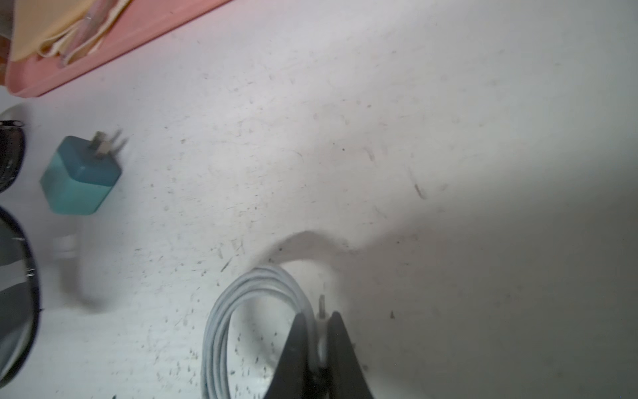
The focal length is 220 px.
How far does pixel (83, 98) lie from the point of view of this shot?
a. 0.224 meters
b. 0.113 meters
a. 0.224 meters

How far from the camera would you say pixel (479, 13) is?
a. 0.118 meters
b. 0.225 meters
a. 0.118 meters

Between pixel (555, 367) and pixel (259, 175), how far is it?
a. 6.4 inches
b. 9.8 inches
a. 6.4 inches

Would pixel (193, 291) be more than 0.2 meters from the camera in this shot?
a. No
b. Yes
a. No

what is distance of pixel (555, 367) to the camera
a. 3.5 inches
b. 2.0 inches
a. 3.5 inches

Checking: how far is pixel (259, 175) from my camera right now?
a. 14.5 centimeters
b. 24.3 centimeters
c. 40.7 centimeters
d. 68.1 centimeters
a. 14.5 centimeters

